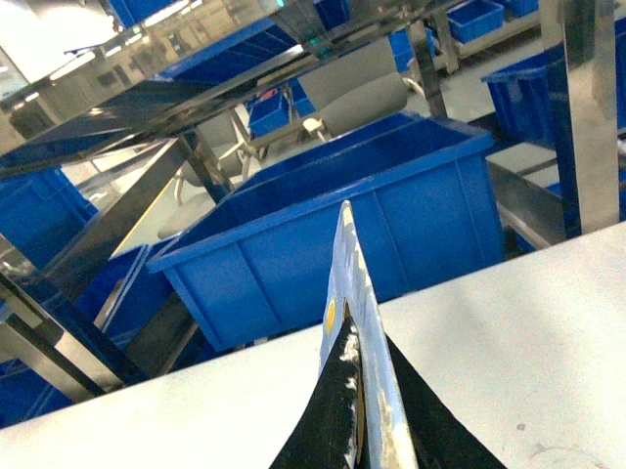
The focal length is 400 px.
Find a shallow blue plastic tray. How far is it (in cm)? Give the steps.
Location: (248, 268)
Opposite edges: (172, 283), (487, 174)
Apparent span = sqrt((487 - 172)**2 + (283 - 174)**2) = 333 px
Actual span ~ 44.0 cm
Depth = focal length * actual span / apparent span = 400 * 44.0 / 333 = 52.9 cm
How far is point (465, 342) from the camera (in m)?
0.376
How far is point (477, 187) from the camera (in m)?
0.471
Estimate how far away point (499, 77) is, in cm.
89.8
